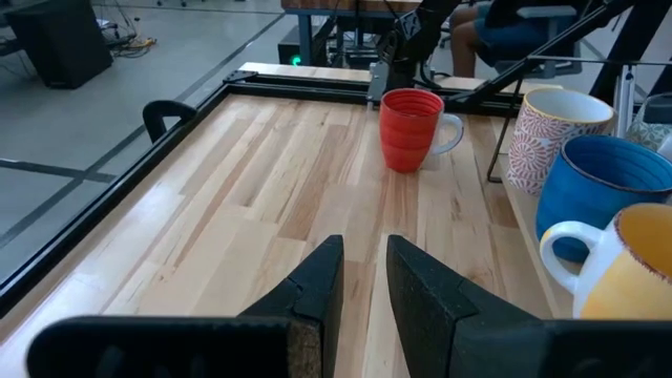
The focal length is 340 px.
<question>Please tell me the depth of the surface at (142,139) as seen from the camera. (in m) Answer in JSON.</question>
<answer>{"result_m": 2.221}</answer>
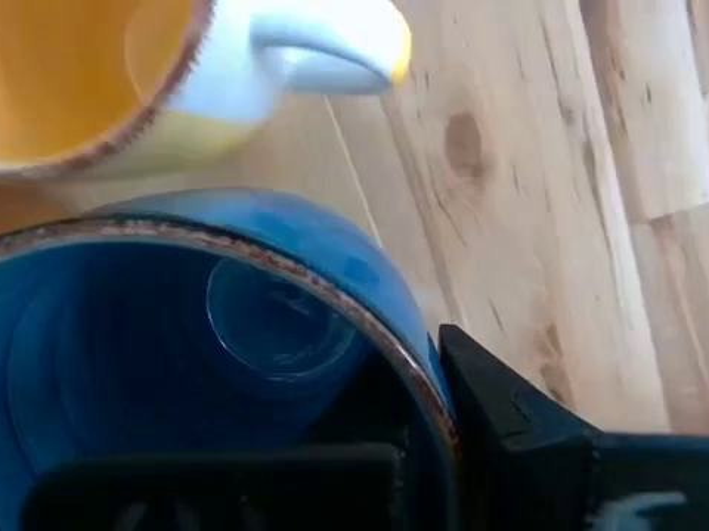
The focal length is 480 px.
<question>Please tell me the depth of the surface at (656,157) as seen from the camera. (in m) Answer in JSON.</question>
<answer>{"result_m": 0.216}</answer>
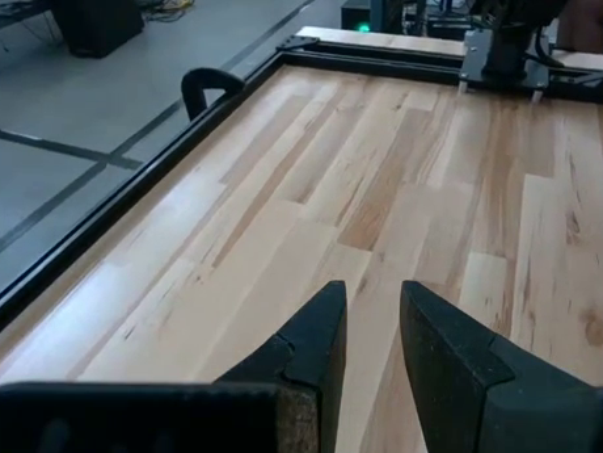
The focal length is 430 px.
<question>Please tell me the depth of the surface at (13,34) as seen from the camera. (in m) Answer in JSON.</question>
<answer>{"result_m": 3.678}</answer>
